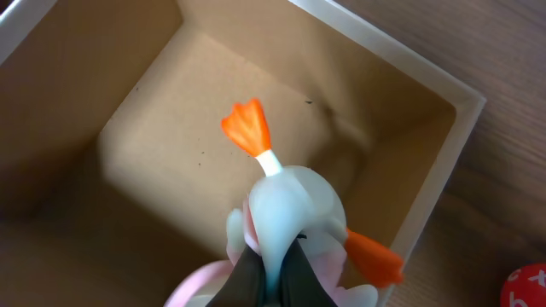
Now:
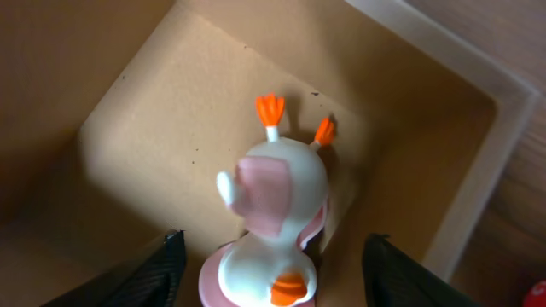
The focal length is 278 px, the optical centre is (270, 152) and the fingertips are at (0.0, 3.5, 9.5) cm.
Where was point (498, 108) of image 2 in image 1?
[457, 113]
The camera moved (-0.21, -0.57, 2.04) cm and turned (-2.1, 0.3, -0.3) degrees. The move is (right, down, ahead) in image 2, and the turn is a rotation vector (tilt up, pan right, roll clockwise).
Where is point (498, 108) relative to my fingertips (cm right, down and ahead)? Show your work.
In image 1: (457, 113)
Lens distortion: small
Corrected for the turn = (457, 113) rotated by (2.1, -0.3, 0.3) degrees = (456, 104)
Shift in x = 456 − 498 = -42 px
Pixels from centre = 456 − 270 = 186 px
Depth = (focal length × move right − pixels from centre × move ahead) / shift = (278 × (-0.21) − 186 × 2.04) / (-42) = (-58.38 − 379.44) / (-42) = -437.82 / (-42) = 10.4 cm
Right of the camera ≈ 8.7 cm
Down from the camera ≈ -1.7 cm
From the fingertips = (right, down, depth) − fingertips = (8.7, -1.7, 10.4) − (0.0, 3.5, 9.5) = (8.7, -5.2, 0.9) cm
Between the fingers? no
